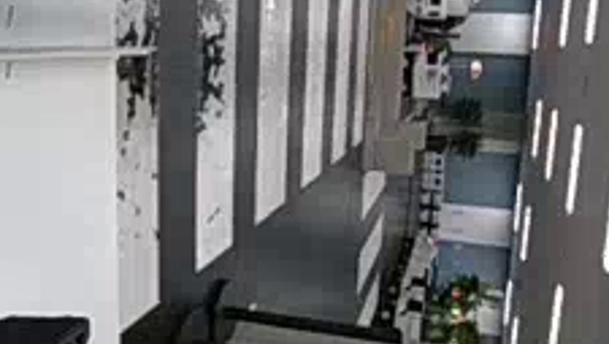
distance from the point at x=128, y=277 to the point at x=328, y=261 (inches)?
134.9 inches or so.
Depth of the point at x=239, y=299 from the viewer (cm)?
About 318.2 centimetres.
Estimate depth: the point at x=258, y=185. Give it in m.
The depth is 3.298 metres.
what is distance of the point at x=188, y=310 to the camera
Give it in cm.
258.1 centimetres, roughly.
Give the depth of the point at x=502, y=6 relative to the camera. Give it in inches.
The camera is 546.7 inches from the point at x=502, y=6.
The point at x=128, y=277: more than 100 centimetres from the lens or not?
yes
